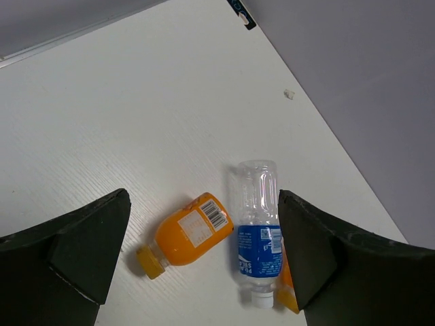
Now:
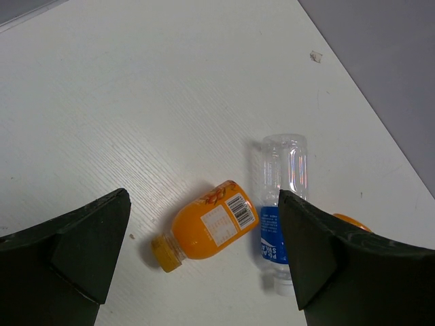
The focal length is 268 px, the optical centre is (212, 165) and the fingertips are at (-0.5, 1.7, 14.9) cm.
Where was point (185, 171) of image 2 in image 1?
[171, 190]
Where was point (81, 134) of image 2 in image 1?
[79, 154]
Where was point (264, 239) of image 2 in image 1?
[240, 255]
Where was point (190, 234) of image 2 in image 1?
[171, 241]
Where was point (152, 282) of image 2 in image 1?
[137, 291]
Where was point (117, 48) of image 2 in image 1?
[116, 81]
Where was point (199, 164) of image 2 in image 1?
[183, 183]
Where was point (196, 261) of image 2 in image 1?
[178, 270]
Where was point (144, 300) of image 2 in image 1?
[129, 310]
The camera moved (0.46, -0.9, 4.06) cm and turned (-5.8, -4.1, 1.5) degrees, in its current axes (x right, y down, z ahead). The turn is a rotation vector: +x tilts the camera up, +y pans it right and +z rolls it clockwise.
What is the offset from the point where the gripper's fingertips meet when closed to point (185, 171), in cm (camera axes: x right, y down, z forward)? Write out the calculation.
In image 1: (171, 190)
Lens distortion: small
Corrected for the turn = (171, 190) rotated by (5.8, 4.1, -1.5) degrees = (191, 163)
Shift in y = 163 − 171 = -8 px, too small to triangulate
Depth ≈ 34.1 cm
Right of the camera = (x − centre x) × depth / focal length = (185 − 212) × 34.1 / 268 = -3.4 cm
Down from the camera = (y − centre y) × depth / focal length = (171 − 165) × 34.1 / 268 = 0.8 cm
From the fingertips = (right, down, depth) − fingertips = (-3.4, 0.8, 34.1) − (-0.5, 1.7, 14.9) = (-2.9, -0.9, 19.2) cm
Between the fingers? no
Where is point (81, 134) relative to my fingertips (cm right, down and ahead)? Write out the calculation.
In image 1: (79, 154)
Lens distortion: small
Corrected for the turn = (79, 154) rotated by (5.8, 4.1, -1.5) degrees = (101, 131)
Shift in x = 101 − 81 = 20 px
Pixels from centre = 101 − 212 = -111 px
Depth = (focal length × move right − pixels from centre × move ahead) / shift = (268 × 0.46 − (-111) × 4.06) / 20 = (123.28 − (-450.66)) / 20 = 573.94 / 20 = 28.7 cm
Right of the camera = (x − centre x) × depth / focal length = (81 − 212) × 28.7 / 268 = -14.0 cm
Down from the camera = (y − centre y) × depth / focal length = (134 − 165) × 28.7 / 268 = -3.3 cm
From the fingertips = (right, down, depth) − fingertips = (-14.0, -3.3, 28.7) − (-0.5, 1.7, 14.9) = (-13.5, -5.0, 13.8) cm
Between the fingers? no
